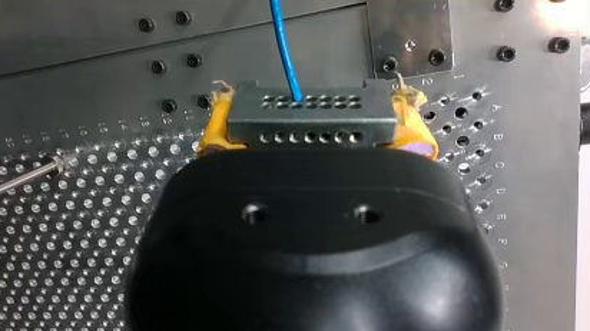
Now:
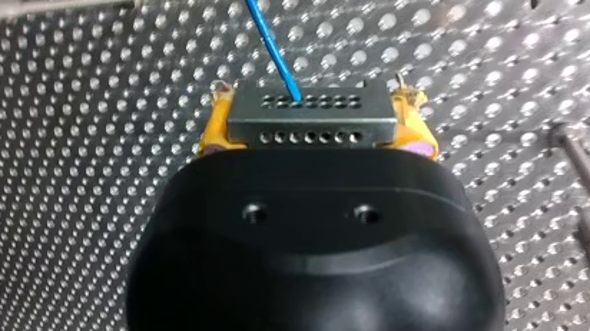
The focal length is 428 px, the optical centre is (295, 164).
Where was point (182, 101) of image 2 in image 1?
[101, 242]
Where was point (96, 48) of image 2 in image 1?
[27, 202]
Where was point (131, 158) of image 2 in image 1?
[60, 288]
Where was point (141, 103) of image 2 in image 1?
[66, 244]
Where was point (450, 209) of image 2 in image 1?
on the gripper
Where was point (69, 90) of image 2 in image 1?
[5, 234]
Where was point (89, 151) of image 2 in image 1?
[23, 282]
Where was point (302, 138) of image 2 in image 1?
moved
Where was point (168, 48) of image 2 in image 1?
[86, 203]
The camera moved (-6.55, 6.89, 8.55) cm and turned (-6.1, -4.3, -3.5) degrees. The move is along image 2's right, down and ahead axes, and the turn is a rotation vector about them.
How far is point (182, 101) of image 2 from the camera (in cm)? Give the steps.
In image 1: (101, 242)
Lens distortion: small
Corrected for the turn = (101, 242) rotated by (6.1, 4.3, 3.5) degrees = (138, 184)
Disparity in y = 184 - 101 = 83 px
Pixels from centre = 184 - 164 = 20 px
Depth = (focal length · move down - pixels from centre · move ahead) / disparity = (428 · 6.89 - 20 · 8.55) / 83 = (2948.92 - 171) / 83 = 2777.92 / 83 = 33.5 cm
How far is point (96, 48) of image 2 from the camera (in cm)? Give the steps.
In image 1: (27, 202)
Lens distortion: small
Corrected for the turn = (27, 202) rotated by (6.1, 4.3, 3.5) degrees = (70, 141)
Disparity in y = 141 - 48 = 93 px
Pixels from centre = 141 - 164 = -23 px
Depth = (focal length · move down - pixels from centre · move ahead) / disparity = (428 · 6.89 - (-23) · 8.55) / 93 = (2948.92 - (-196.65)) / 93 = 3145.57 / 93 = 33.8 cm
